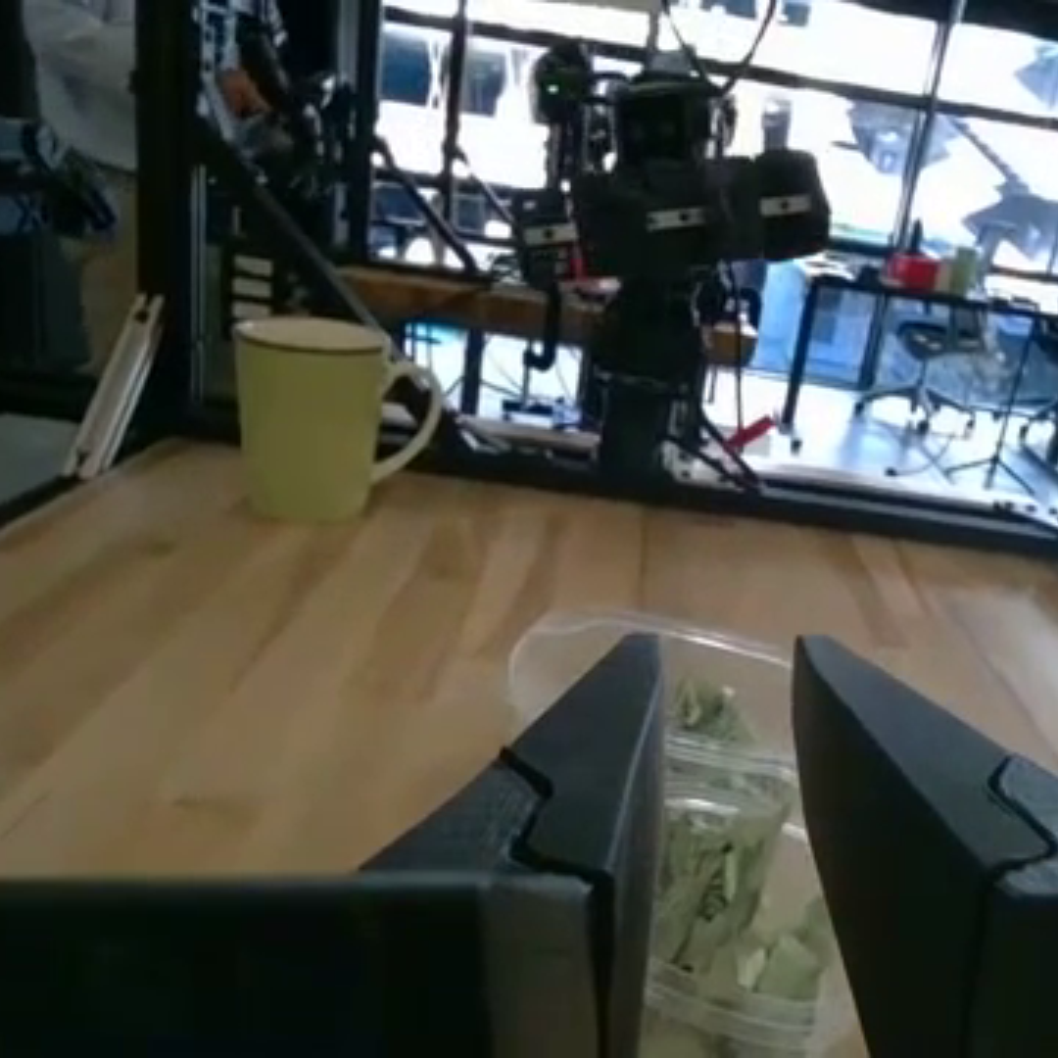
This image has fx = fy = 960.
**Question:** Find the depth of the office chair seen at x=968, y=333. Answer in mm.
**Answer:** 4331

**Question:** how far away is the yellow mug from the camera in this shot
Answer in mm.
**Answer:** 581

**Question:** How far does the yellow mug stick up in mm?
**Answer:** 115

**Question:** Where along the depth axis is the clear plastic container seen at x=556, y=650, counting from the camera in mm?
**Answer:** 434

